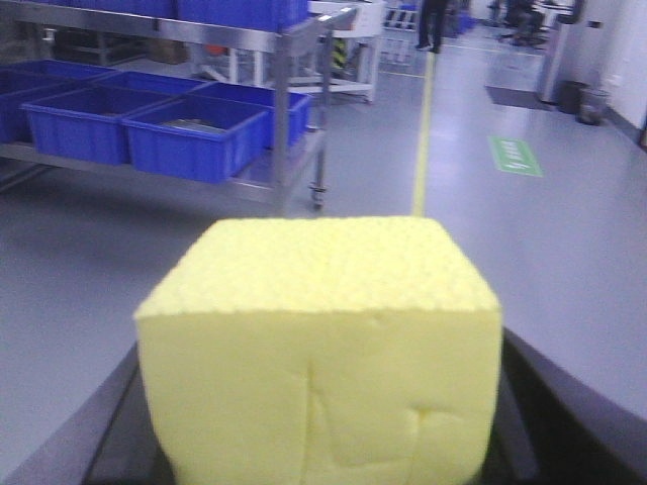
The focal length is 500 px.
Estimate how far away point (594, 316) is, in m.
1.802
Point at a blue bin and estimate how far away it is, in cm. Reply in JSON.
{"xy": [169, 151], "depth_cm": 160.0}
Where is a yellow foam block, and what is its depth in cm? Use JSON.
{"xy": [319, 351], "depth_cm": 7.5}
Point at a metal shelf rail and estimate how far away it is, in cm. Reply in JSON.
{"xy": [266, 182], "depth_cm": 170.4}
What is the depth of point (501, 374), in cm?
10.0
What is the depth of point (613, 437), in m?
0.071
